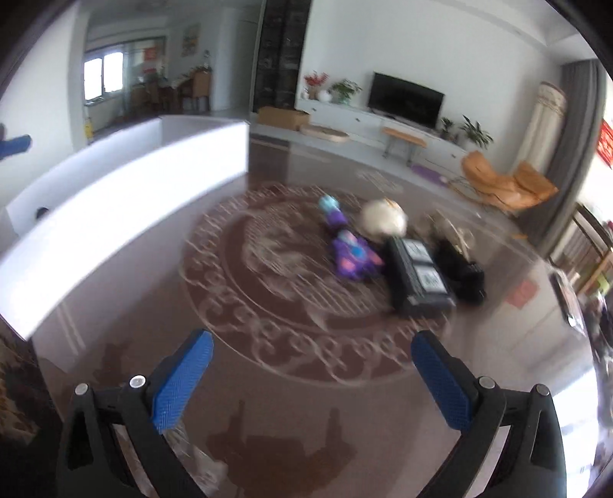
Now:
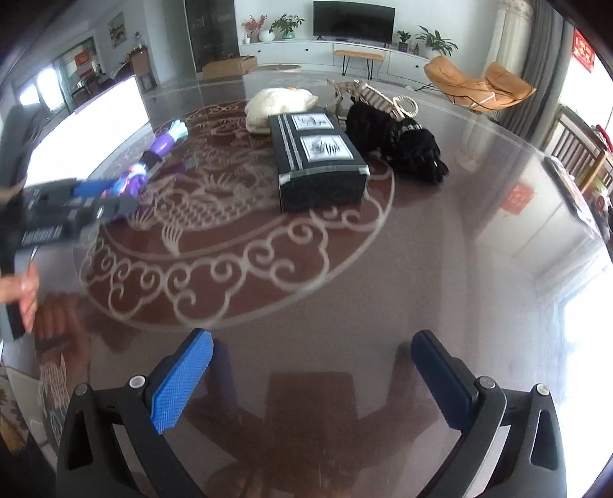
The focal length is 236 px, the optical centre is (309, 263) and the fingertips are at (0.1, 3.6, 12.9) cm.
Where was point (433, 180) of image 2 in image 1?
[478, 301]
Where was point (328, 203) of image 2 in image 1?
[420, 313]
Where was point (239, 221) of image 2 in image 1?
[370, 317]
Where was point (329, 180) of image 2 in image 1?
[432, 305]
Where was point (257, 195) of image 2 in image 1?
[379, 298]
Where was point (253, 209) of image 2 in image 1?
[378, 310]
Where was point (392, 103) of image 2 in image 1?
[459, 237]
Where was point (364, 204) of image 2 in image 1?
[440, 317]
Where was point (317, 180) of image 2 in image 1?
[427, 304]
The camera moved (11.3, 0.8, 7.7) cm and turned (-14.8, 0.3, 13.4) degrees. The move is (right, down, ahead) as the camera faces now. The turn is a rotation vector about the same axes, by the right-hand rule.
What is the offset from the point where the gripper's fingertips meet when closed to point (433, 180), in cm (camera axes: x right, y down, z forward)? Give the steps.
In image 1: (478, 301)
Lens distortion: too large to triangulate
Depth ~ 17.7 cm
Right of the camera ~ 10.8 cm
Down from the camera ~ -7.2 cm
From the fingertips = (right, down, depth) - fingertips = (10.8, -7.2, 17.7) - (0.1, 3.6, 12.9) = (10.7, -10.8, 4.8) cm
Between the fingers? no
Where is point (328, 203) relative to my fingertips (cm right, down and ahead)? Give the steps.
In image 1: (420, 313)
Lens distortion: too large to triangulate
Depth ~ 15.8 cm
Right of the camera = (x - centre x) * depth / focal length = (328 - 309) * 15.8 / 236 = 1.3 cm
Down from the camera = (y - centre y) * depth / focal length = (203 - 263) * 15.8 / 236 = -4.0 cm
From the fingertips = (right, down, depth) - fingertips = (1.3, -4.0, 15.8) - (0.1, 3.6, 12.9) = (1.2, -7.6, 2.9) cm
Between the fingers? no
